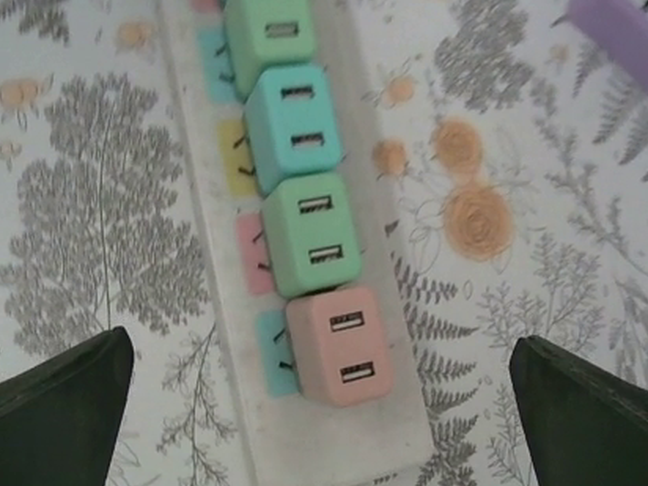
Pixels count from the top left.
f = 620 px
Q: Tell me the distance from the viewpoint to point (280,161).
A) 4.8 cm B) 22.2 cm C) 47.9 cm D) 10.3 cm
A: B
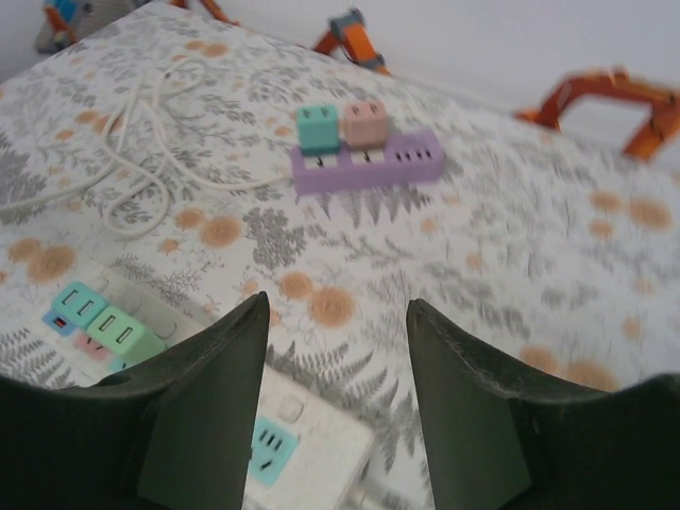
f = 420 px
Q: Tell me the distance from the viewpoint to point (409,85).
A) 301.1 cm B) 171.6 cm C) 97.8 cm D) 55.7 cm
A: D
